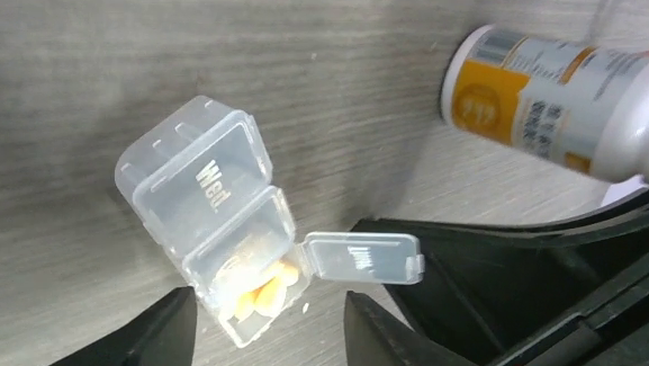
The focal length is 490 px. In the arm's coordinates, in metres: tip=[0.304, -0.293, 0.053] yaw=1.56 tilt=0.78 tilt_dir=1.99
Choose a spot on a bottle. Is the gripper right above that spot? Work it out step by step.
Bottle: at (576, 108)
Going straight down, the gripper lands at: (240, 279)
Error right in the image: about 0.133 m
Error up in the image: about 0.038 m
Image right, in the arm's axes = (cos(yaw), sin(yaw)) = (cos(1.56), sin(1.56)) = (0.011, 1.000)
Image up, in the arm's axes = (-sin(yaw), cos(yaw)) = (-1.000, 0.011)
Move = error right * image right + error up * image up = 0.133 * (0.011, 1.000) + 0.038 * (-1.000, 0.011) = (-0.037, 0.133) m
New position = tip + move = (0.304, -0.293) + (-0.037, 0.133) = (0.267, -0.160) m
Length of the move = sqrt((-0.037)^2 + 0.133^2) = 0.138 m
Lined up (within 0.02 m)? 0.138 >= 0.02, so no
